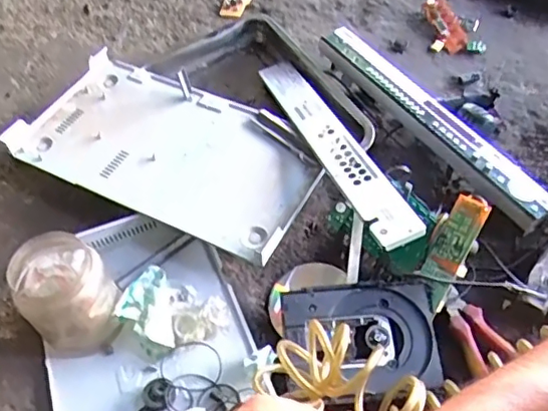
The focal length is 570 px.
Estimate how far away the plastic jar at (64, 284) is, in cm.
67.1
